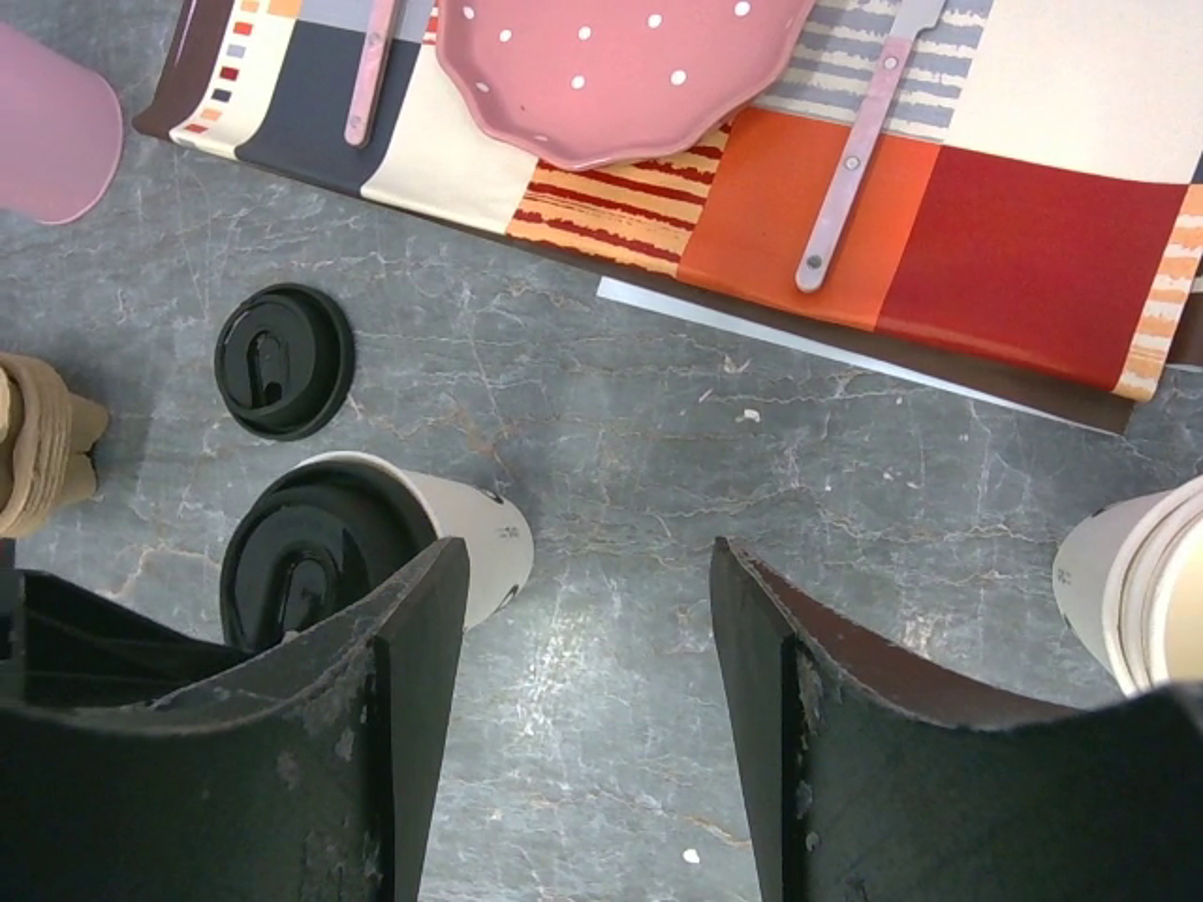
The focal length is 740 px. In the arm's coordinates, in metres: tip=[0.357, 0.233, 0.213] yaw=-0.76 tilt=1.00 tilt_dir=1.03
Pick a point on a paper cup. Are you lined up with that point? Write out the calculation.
Paper cup: at (495, 530)
Where the gripper would land if it went straight down: (730, 538)
Error right in the image: about -0.093 m
Error up in the image: about 0.004 m
Image right, in the arm's axes = (cos(yaw), sin(yaw)) = (cos(-0.76), sin(-0.76)) = (0.725, -0.689)
Image up, in the arm's axes = (-sin(yaw), cos(yaw)) = (0.689, 0.725)
Move = error right * image right + error up * image up = -0.093 * (0.725, -0.689) + 0.004 * (0.689, 0.725) = (-0.065, 0.067) m
New position = tip + move = (0.357, 0.233) + (-0.065, 0.067) = (0.292, 0.300) m
Length of the move = sqrt((-0.065)^2 + 0.067^2) = 0.093 m
Lined up (within 0.02 m)? 0.093 >= 0.02, so no
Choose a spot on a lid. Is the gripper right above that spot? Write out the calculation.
Lid: at (286, 346)
Where the gripper would land if it went straight down: (730, 538)
Error right in the image: about -0.234 m
Error up in the image: about 0.103 m
Image right, in the arm's axes = (cos(yaw), sin(yaw)) = (cos(-0.76), sin(-0.76)) = (0.725, -0.689)
Image up, in the arm's axes = (-sin(yaw), cos(yaw)) = (0.689, 0.725)
Move = error right * image right + error up * image up = -0.234 * (0.725, -0.689) + 0.103 * (0.689, 0.725) = (-0.099, 0.236) m
New position = tip + move = (0.357, 0.233) + (-0.099, 0.236) = (0.258, 0.469) m
Length of the move = sqrt((-0.099)^2 + 0.236^2) = 0.256 m
Lined up (within 0.02 m)? 0.256 >= 0.02, so no
